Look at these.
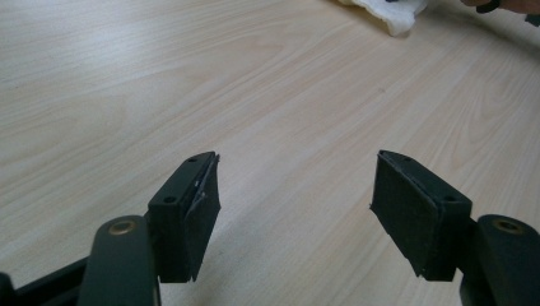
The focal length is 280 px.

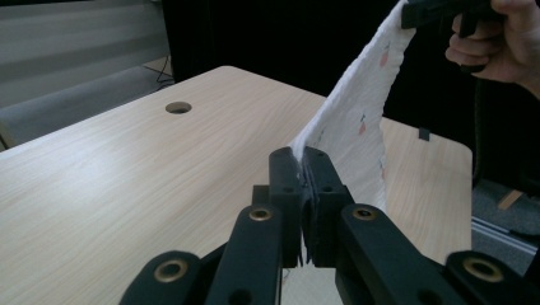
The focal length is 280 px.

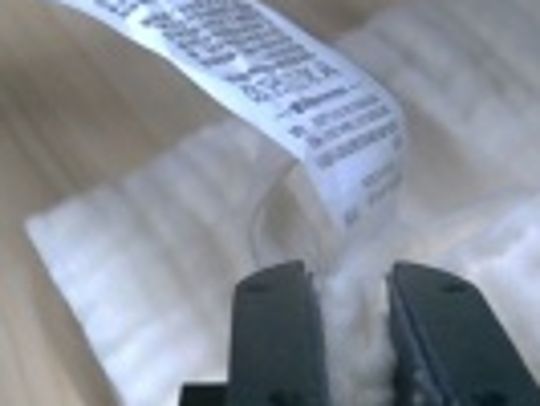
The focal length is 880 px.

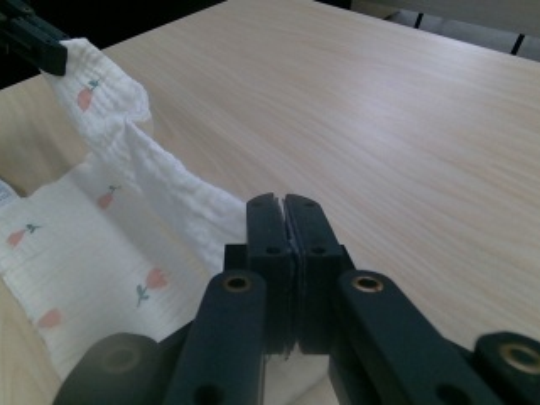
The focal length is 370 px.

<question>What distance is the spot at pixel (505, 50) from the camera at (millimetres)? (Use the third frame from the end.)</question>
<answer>301 mm</answer>
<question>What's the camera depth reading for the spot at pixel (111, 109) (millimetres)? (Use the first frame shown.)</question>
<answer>167 mm</answer>
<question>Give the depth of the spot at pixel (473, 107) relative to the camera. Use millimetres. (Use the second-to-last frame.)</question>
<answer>175 mm</answer>
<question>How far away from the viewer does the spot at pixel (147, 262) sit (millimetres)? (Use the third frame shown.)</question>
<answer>174 mm</answer>
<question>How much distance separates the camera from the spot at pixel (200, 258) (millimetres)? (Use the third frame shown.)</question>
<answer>171 mm</answer>
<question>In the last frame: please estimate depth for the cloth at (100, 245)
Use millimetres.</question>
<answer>275 mm</answer>
